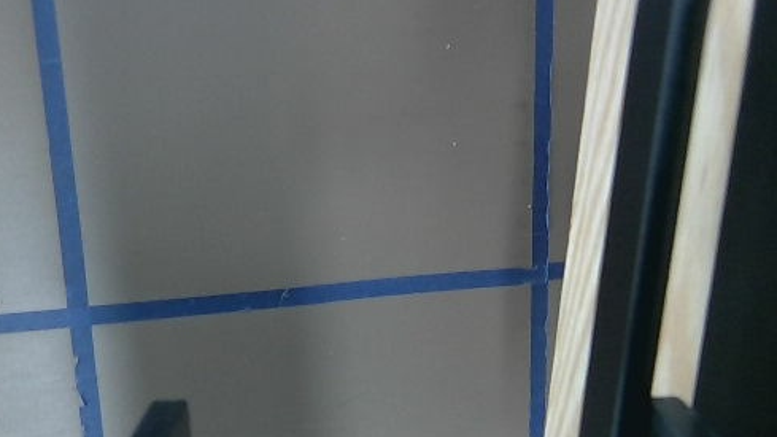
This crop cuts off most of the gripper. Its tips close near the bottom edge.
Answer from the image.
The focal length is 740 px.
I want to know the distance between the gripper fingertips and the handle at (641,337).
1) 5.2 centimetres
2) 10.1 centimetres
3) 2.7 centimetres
1) 5.2 centimetres
